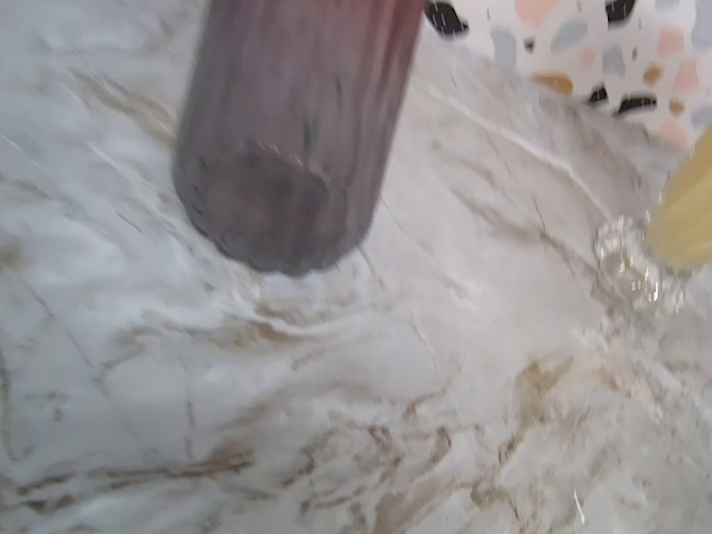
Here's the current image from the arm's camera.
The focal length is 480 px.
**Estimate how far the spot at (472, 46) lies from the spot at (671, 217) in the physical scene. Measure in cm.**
28.0 centimetres.

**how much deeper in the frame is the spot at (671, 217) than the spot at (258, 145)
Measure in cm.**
10.7 centimetres.

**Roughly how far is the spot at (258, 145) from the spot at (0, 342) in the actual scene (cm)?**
12.3 centimetres.

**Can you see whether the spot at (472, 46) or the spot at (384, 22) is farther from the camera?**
The spot at (472, 46).

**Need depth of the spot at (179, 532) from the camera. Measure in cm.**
19.6 centimetres.

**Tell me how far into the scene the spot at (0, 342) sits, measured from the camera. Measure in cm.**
22.0 centimetres.

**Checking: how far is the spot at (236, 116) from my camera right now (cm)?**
21.9 centimetres.

